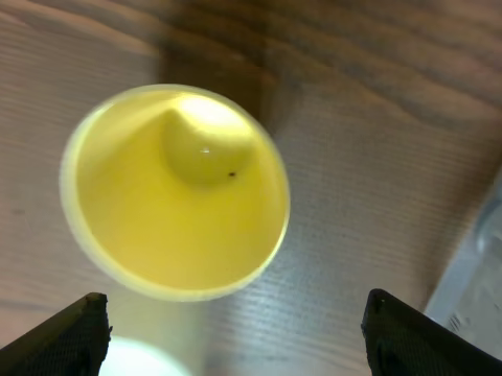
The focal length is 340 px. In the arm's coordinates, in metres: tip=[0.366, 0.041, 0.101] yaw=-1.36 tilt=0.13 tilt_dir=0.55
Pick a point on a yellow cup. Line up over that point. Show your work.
Yellow cup: pixel (176, 183)
Where the gripper would land: (234, 194)
Error right in the image ≈ -0.034 m
Error up in the image ≈ 0.002 m
Image right, in the arm's axes = (cos(yaw), sin(yaw)) = (cos(-1.36), sin(-1.36)) = (0.209, -0.978)
Image up, in the arm's axes = (-sin(yaw), cos(yaw)) = (0.978, 0.209)
Move = error right × image right + error up × image up = -0.034 × (0.209, -0.978) + 0.002 × (0.978, 0.209) = (-0.005, 0.034) m
Target = tip + move = (0.366, 0.041) + (-0.005, 0.034) = (0.361, 0.075) m
Distance to move = √((-0.005)² + 0.034²) = 0.034 m
Lined up before the move (within 0.02 m)? 0.034 ≥ 0.02, so no
